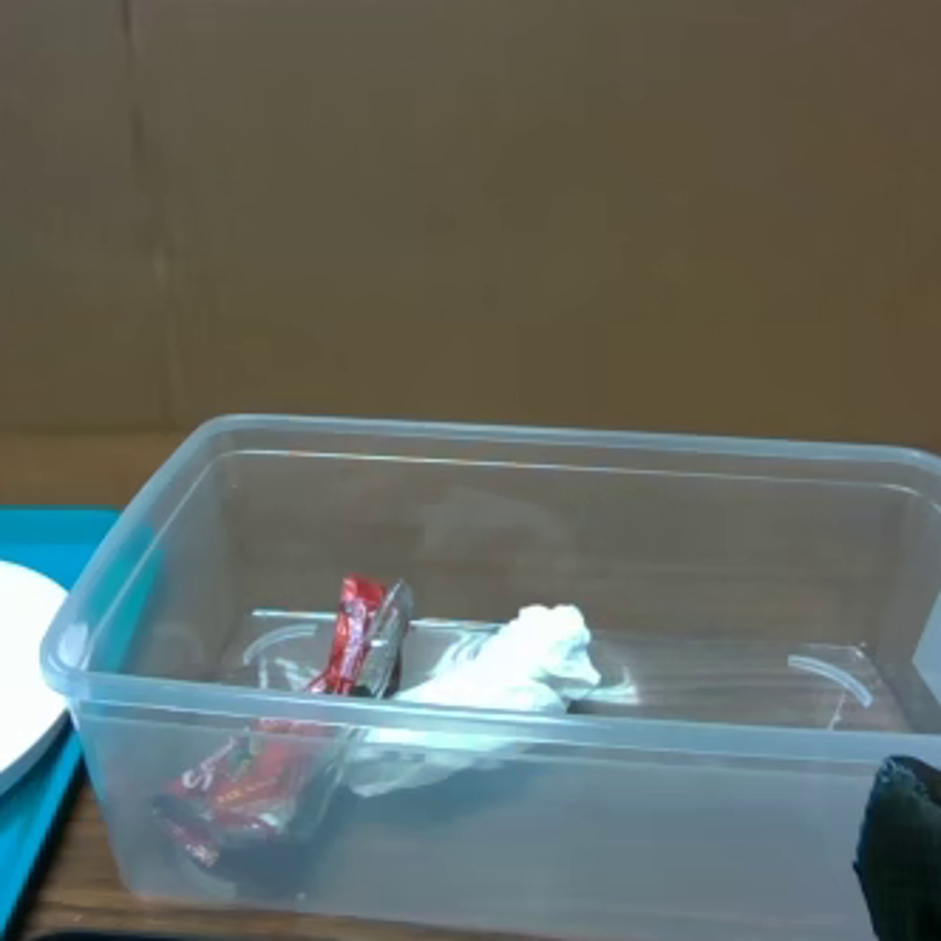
Input: which way to nudge the arm for the red printed snack wrapper at <245, 800>, left or right
Output: Left.
Input: How much more must the gripper move forward for its fingers to be level with the red printed snack wrapper at <245, 800>?
Output: 5.3 inches.
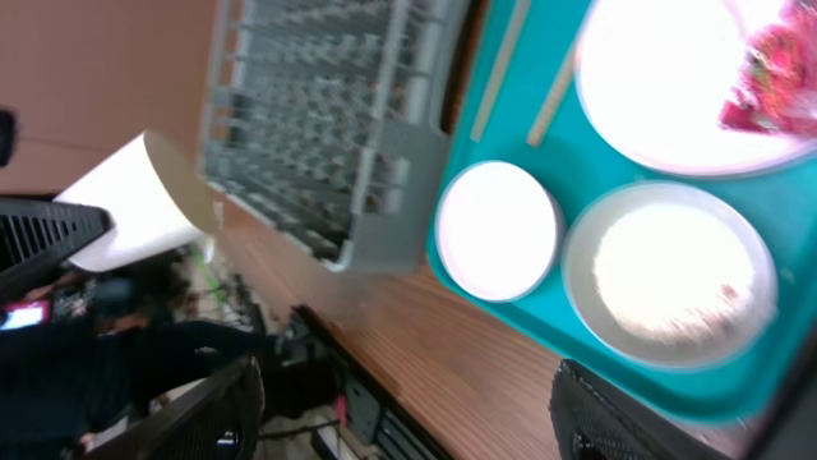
Input: which way to nudge the arm for the teal plastic tray at <719, 394>, left or right
Output: Right.
Input: How much more must the gripper move forward for its fingers to be level with the teal plastic tray at <719, 394>?
Output: 5.5 inches.
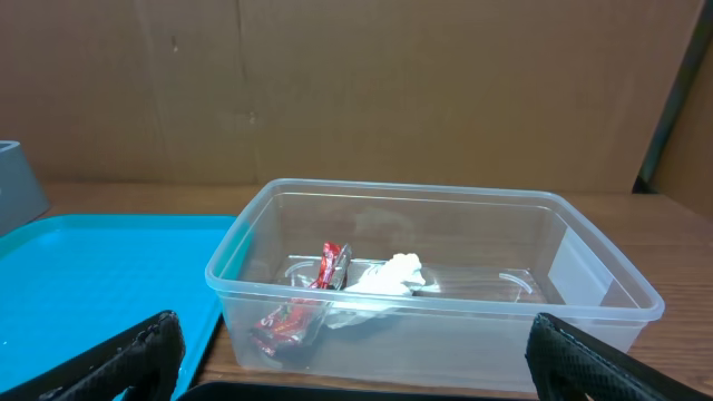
Input: which way to nudge the arm for the teal plastic tray at <100, 269>, left or right
Output: Left.
Input: How much more must the gripper move forward for its fingers to be level with the red printed snack wrapper at <285, 330>?
Output: 5.3 inches.
